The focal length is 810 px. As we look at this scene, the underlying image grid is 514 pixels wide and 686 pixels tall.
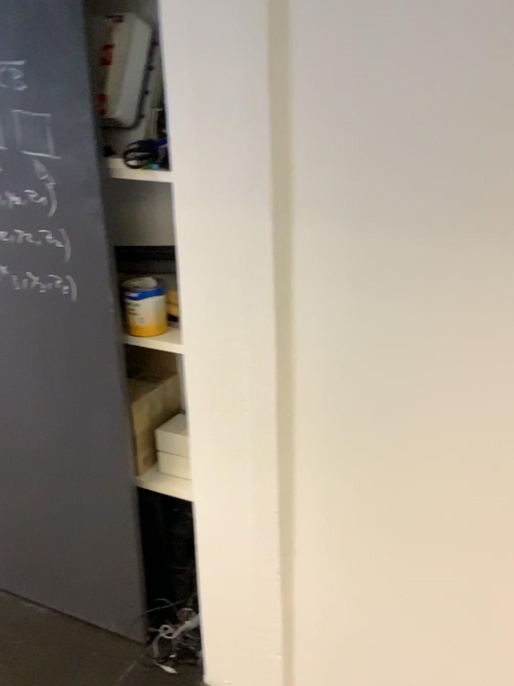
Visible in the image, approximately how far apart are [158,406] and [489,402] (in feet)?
3.03

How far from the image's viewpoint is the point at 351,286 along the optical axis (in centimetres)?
151

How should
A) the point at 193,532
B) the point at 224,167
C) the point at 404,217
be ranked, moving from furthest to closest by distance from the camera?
1. the point at 193,532
2. the point at 224,167
3. the point at 404,217

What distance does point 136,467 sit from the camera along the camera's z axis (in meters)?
2.10

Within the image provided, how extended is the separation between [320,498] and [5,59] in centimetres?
116

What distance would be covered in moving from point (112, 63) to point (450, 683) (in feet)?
4.99

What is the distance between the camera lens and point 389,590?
5.59 feet

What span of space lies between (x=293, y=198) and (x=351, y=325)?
0.26 meters

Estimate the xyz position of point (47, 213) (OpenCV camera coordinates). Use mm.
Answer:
(-478, -295, 1867)

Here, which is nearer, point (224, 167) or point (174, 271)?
point (224, 167)

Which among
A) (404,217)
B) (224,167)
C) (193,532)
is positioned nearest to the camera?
(404,217)

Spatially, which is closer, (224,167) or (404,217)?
(404,217)

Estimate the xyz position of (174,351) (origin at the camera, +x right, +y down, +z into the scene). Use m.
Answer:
(-0.21, 0.02, 2.09)

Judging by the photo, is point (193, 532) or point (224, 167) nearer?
point (224, 167)

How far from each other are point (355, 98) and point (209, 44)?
0.29m

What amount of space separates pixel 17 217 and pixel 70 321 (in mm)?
272

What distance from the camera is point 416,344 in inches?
58.6

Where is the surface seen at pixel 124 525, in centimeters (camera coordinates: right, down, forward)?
(-34, 47, 210)

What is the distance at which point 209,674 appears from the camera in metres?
2.03

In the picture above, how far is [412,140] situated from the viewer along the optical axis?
1.37 meters

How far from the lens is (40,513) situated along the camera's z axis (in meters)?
2.26

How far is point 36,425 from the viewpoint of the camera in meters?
2.13

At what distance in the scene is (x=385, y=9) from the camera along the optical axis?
1316 mm
